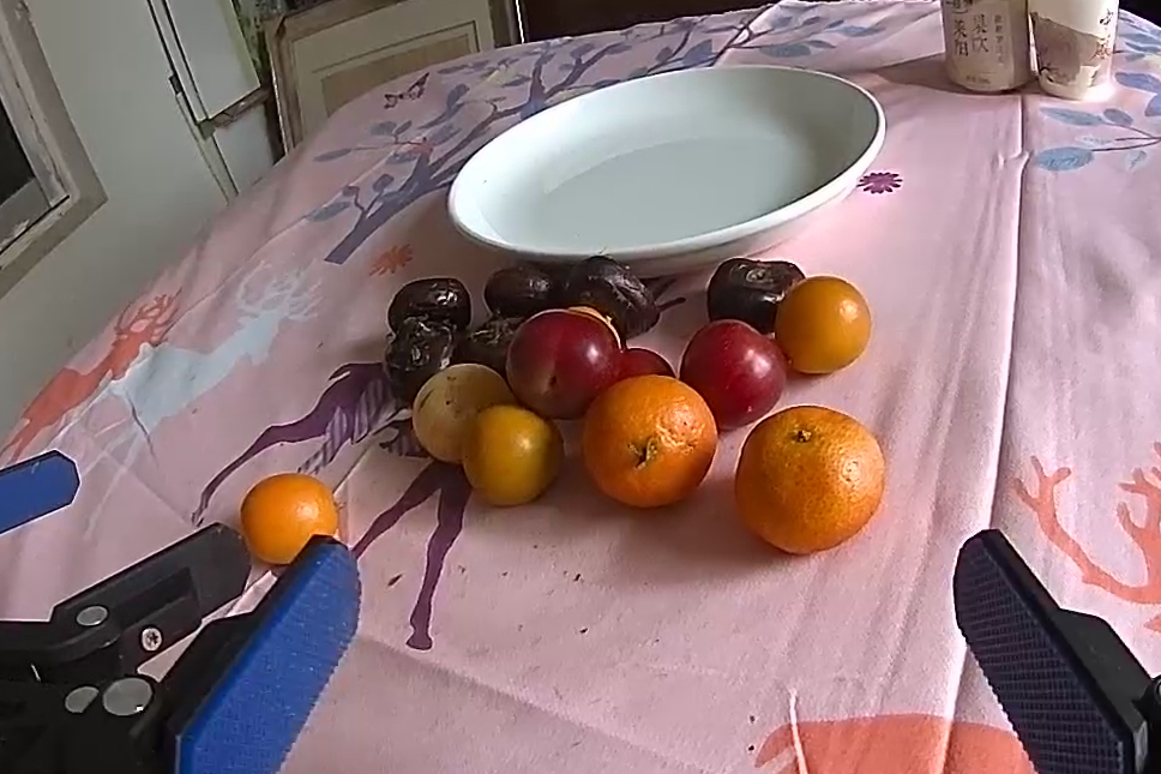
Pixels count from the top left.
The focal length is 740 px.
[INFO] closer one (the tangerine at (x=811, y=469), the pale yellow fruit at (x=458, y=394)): The tangerine.
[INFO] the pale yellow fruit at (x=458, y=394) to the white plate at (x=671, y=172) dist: 8.7 inches.
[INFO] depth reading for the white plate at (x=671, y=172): 17.5 inches.
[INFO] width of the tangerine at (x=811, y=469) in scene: 1.8 inches.
